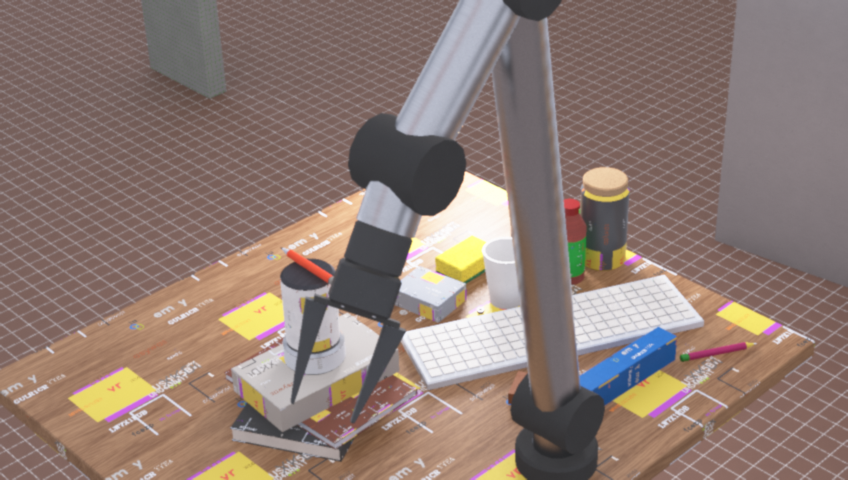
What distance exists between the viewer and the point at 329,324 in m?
1.98

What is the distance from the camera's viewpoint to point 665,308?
2.21m

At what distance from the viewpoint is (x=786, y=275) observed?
3476 millimetres

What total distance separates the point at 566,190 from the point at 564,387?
79.85 inches

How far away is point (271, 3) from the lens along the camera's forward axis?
491.0cm

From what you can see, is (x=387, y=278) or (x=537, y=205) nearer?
(x=387, y=278)

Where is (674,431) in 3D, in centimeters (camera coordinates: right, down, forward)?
(34.0, 26.0, 200.1)

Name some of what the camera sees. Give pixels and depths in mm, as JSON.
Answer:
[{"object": "jar", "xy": [605, 217], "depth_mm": 2273}, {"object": "sponge", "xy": [462, 260], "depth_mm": 2312}]

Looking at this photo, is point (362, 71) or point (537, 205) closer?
point (537, 205)

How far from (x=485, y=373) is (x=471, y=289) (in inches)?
8.85

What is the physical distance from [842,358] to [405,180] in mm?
1988

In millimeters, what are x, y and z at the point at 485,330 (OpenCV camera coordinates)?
(91, 134, 2180)

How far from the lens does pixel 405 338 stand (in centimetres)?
217.4

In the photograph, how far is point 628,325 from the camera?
7.154 feet

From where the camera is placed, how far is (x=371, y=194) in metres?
1.50

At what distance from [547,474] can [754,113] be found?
169.8 centimetres

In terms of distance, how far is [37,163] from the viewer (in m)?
4.03

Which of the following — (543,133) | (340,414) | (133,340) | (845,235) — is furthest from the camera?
(845,235)
